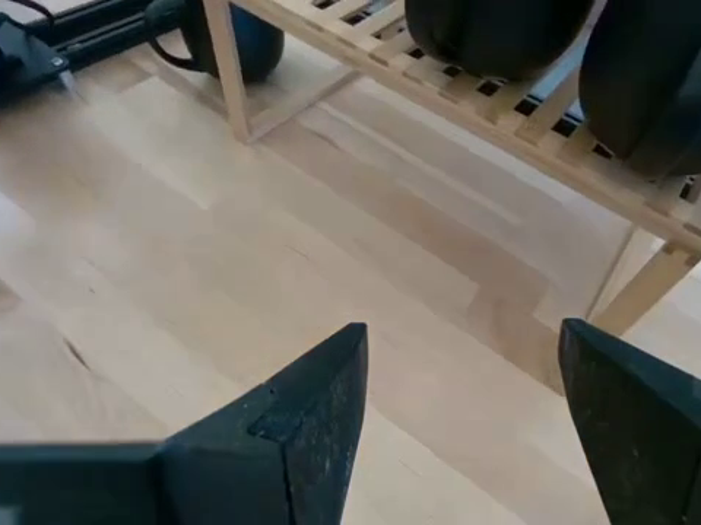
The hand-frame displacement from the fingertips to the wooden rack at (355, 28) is two inches to the left, four inches up and ten inches forward.
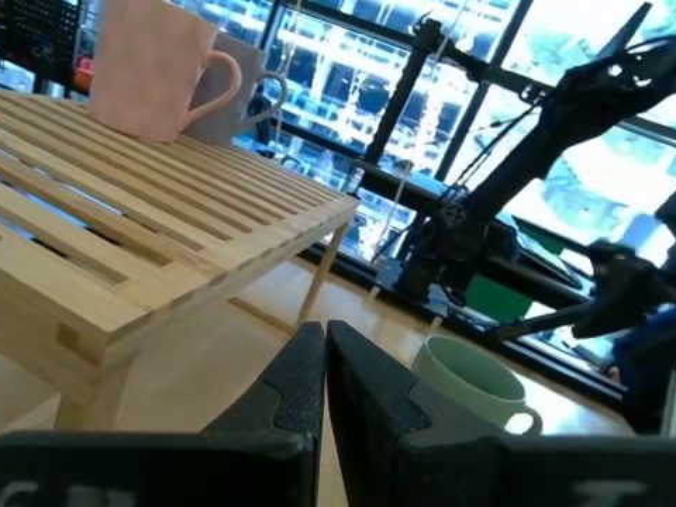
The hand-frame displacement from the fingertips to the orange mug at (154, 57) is four inches to the left, three inches up and ten inches forward.
